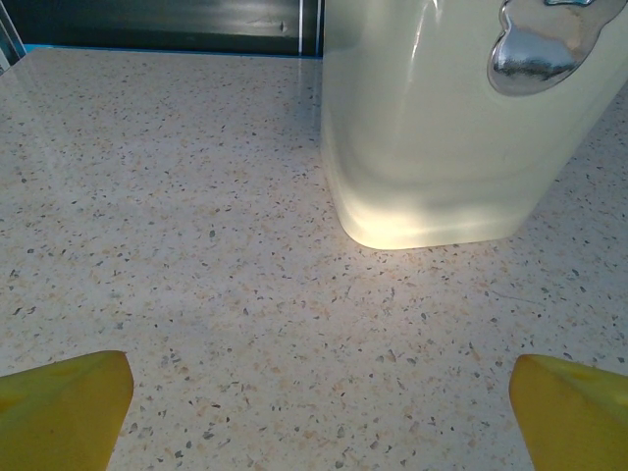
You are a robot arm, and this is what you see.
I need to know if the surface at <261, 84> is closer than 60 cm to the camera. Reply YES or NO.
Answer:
YES
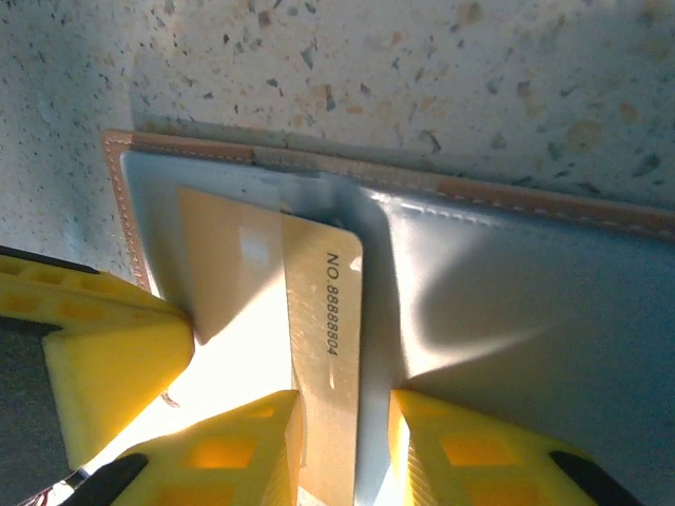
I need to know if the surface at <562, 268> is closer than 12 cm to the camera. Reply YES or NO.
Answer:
YES
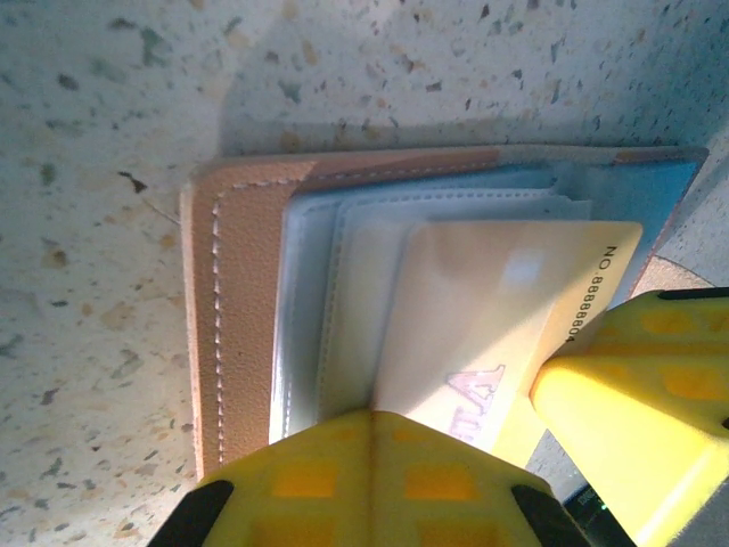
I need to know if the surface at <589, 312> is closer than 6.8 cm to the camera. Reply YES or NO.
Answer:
NO
